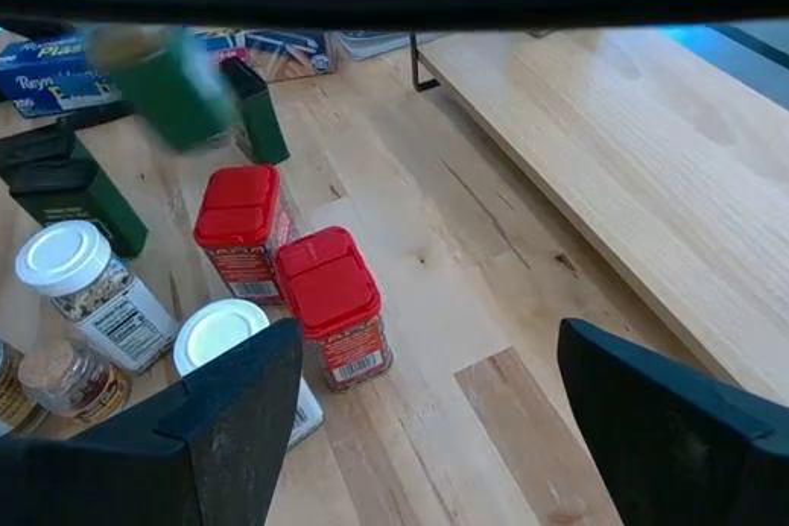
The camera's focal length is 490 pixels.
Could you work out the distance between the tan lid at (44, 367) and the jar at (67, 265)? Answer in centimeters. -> 6.6
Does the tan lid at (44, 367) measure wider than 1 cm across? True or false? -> True
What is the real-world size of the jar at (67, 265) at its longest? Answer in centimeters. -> 10.6
